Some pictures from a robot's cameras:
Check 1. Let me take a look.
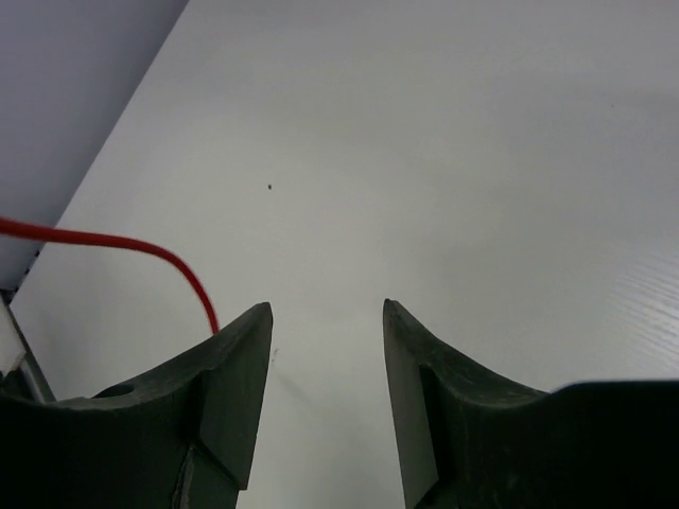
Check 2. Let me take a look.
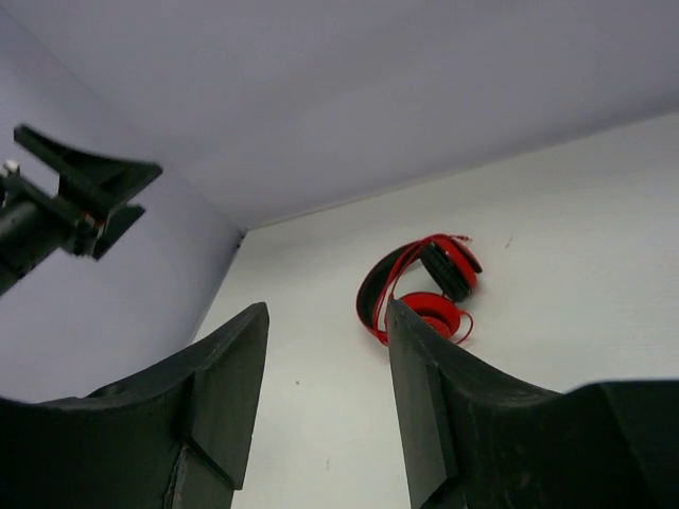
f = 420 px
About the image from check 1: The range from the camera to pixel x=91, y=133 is 608 millimetres.
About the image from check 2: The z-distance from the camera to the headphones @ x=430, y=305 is 508 millimetres.
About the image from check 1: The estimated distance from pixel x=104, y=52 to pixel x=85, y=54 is 25 millimetres.
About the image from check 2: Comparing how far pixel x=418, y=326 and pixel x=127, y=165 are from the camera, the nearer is pixel x=418, y=326.
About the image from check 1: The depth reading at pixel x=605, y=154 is 226 millimetres.
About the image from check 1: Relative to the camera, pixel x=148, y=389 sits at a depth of 75 millimetres.
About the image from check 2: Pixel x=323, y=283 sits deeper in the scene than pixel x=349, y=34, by 135 millimetres.
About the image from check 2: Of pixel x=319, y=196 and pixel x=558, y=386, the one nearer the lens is pixel x=558, y=386.
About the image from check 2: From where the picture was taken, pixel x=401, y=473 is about 466 millimetres away.
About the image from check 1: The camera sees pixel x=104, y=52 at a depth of 580 millimetres.
